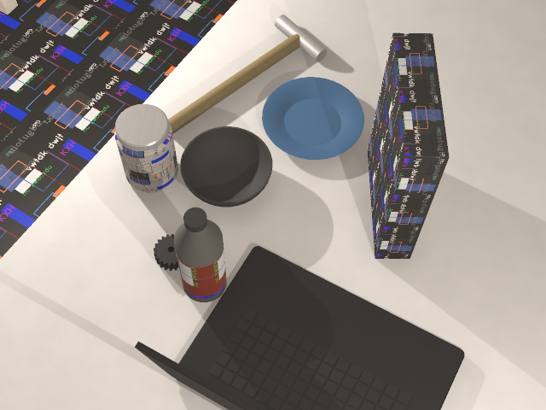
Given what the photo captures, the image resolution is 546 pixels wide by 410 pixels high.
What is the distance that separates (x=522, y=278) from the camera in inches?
46.24

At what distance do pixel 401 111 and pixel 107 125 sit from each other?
1473mm

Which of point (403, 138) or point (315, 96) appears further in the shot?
point (315, 96)

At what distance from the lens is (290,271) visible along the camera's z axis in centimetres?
116.2

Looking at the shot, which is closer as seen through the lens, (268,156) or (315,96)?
(268,156)

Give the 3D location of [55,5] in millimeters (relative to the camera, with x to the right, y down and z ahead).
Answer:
(-716, -654, 2527)

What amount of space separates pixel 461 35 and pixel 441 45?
0.048m

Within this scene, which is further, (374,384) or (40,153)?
(40,153)

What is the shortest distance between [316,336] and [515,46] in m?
0.681

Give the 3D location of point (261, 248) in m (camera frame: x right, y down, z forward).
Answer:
(-0.018, 0.066, 1.180)

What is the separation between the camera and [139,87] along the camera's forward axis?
2.363 m

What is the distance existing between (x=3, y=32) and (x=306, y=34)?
1446 millimetres

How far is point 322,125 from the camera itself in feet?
4.291

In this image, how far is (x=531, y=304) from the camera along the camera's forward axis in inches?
45.42

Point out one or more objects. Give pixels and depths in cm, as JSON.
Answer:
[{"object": "laptop", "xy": [310, 348], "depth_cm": 110.1}, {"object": "box", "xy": [406, 145], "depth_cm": 95.0}]

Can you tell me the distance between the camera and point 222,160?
1.268 meters

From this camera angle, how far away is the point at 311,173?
4.145 feet

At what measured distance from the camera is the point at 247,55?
54.64 inches
